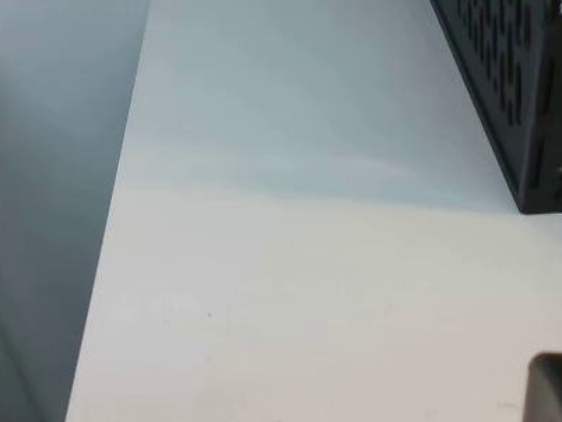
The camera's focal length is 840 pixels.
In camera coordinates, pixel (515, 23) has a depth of 38 centimetres.
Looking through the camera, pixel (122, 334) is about 34 centimetres away.
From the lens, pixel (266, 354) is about 33 centimetres away.
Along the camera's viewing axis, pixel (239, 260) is 37 centimetres out.
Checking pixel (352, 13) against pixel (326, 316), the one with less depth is pixel (326, 316).
